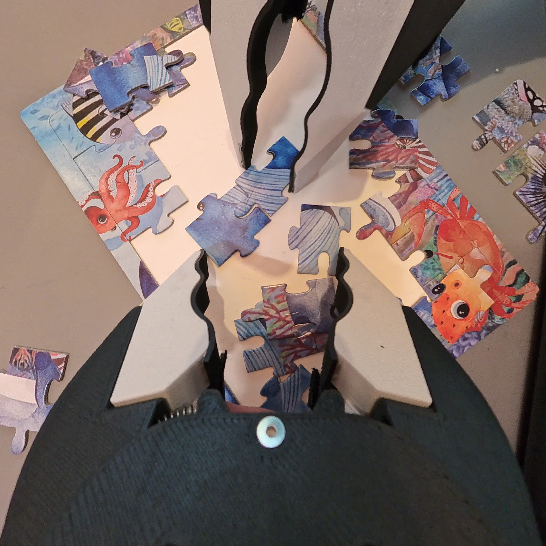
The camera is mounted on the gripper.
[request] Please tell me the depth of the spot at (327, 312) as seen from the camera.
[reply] 14.8 cm
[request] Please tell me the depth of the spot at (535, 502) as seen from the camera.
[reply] 12.9 cm
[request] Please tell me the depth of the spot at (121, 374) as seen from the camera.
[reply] 6.4 cm
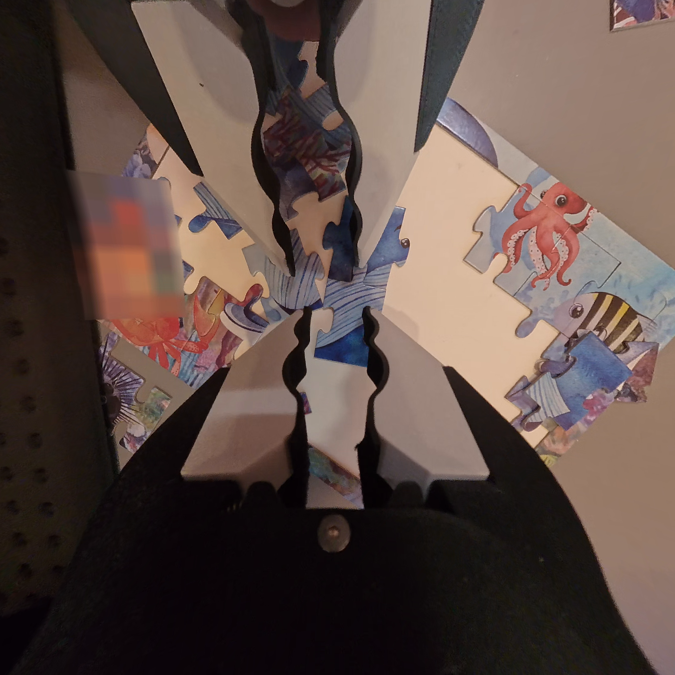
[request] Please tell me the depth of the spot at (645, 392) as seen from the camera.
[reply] 15.4 cm
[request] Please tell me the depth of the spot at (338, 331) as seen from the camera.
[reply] 16.2 cm
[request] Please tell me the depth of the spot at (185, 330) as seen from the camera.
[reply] 16.7 cm
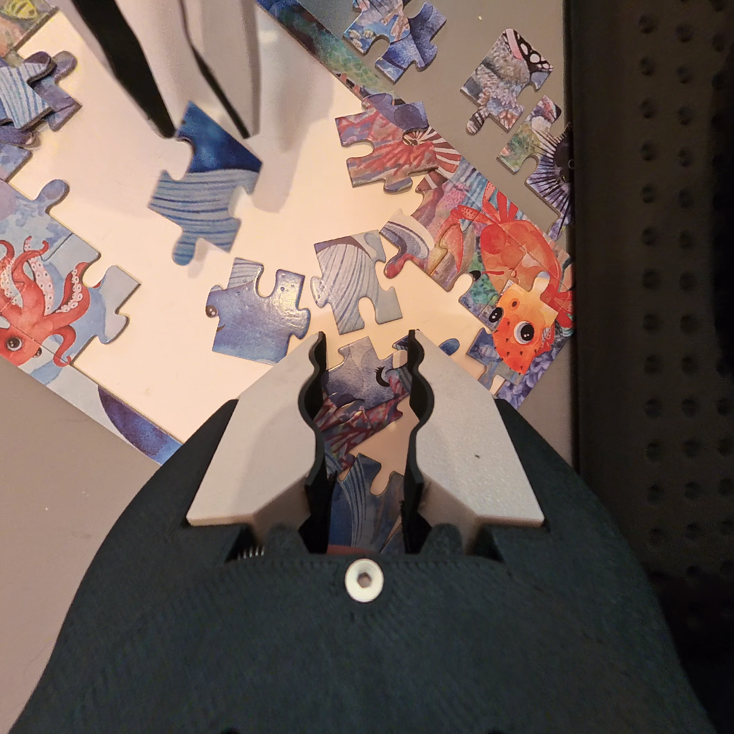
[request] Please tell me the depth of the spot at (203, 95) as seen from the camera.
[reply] 13.8 cm
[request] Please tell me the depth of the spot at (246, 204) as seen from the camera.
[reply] 14.6 cm
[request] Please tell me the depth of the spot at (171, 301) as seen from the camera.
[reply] 14.1 cm
